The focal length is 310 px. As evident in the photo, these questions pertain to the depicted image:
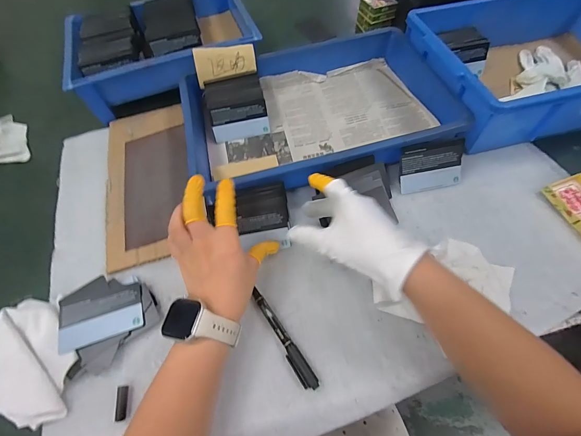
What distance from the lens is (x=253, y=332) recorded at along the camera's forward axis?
348mm

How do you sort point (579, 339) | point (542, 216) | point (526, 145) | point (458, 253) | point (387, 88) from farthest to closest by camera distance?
1. point (579, 339)
2. point (387, 88)
3. point (526, 145)
4. point (542, 216)
5. point (458, 253)

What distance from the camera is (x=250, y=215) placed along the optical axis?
0.386 metres

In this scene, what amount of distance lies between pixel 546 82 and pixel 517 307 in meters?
0.374

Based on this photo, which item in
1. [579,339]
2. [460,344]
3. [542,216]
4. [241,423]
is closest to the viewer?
[460,344]

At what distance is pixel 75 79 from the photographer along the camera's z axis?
454 millimetres

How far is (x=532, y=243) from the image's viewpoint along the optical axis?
0.381 meters

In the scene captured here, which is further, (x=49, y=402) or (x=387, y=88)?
(x=387, y=88)

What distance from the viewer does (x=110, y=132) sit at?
1.649ft

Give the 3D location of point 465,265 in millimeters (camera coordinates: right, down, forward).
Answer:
(191, 51, 345)

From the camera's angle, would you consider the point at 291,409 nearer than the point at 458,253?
Yes

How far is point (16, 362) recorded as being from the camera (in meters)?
0.329

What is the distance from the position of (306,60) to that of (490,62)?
1.119 ft

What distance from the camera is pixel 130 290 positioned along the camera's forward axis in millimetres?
368

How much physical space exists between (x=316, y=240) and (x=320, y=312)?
9.4 centimetres

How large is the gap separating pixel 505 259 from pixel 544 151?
0.202 metres

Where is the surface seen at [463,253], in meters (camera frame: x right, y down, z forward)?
(0.196, 0.040, 0.357)

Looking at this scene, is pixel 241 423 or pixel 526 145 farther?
pixel 526 145

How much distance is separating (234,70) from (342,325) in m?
0.401

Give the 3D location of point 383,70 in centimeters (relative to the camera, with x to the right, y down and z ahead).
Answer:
(16.1, -25.7, 53.5)

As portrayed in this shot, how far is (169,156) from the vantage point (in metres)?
0.464

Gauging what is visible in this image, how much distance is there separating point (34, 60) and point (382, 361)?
857 millimetres

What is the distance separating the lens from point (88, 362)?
333mm
